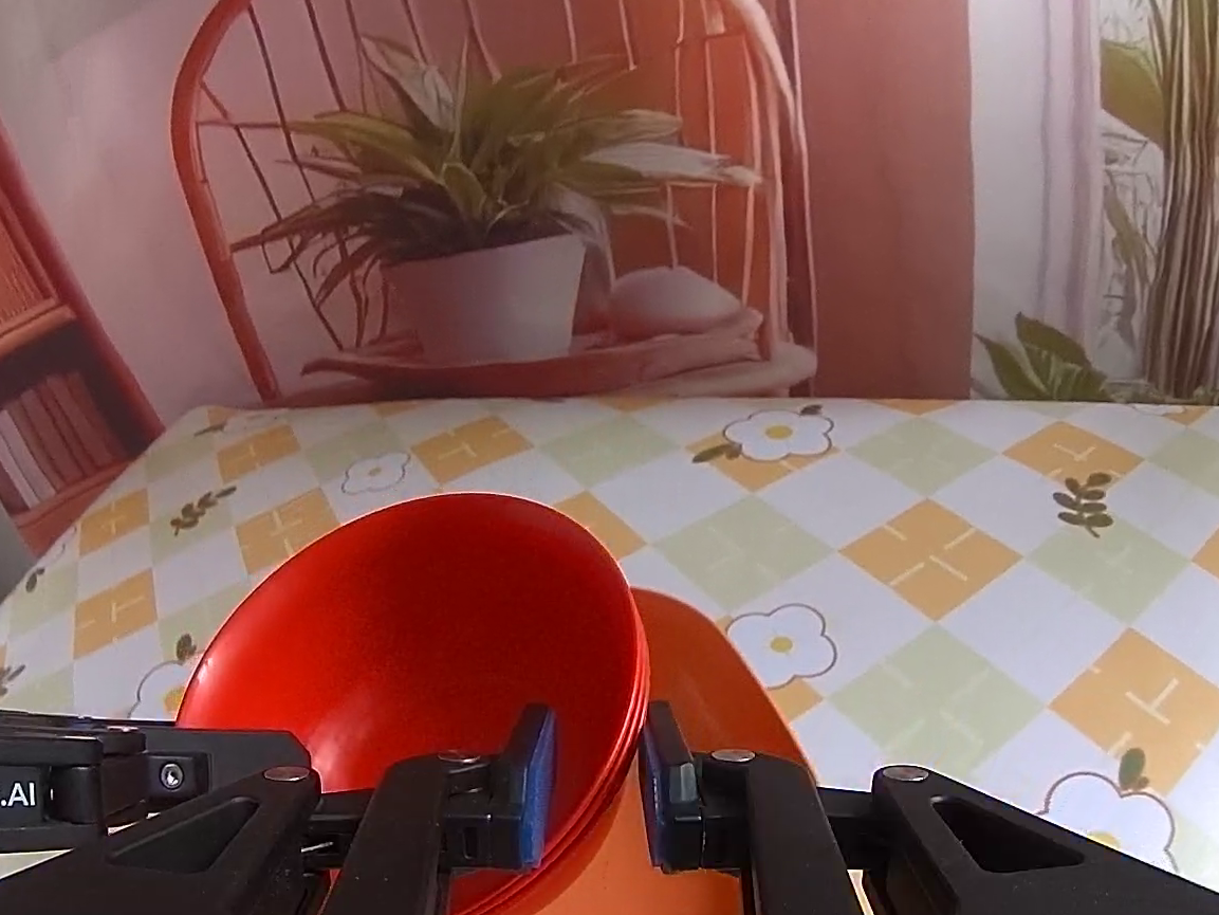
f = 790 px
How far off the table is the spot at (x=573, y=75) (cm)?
~18.2 centimetres
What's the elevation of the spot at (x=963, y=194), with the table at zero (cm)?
~8.2 centimetres
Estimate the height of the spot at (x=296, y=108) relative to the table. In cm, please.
~20.5 centimetres
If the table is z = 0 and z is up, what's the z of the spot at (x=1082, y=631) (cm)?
~0.0 centimetres
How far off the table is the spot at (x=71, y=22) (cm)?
~33.4 centimetres
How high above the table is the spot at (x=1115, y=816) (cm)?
~0.0 centimetres
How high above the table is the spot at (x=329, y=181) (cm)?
~14.8 centimetres
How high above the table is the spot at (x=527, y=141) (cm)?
~14.3 centimetres
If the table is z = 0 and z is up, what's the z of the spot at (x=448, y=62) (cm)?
~20.7 centimetres
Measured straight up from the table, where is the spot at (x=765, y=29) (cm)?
~19.7 centimetres
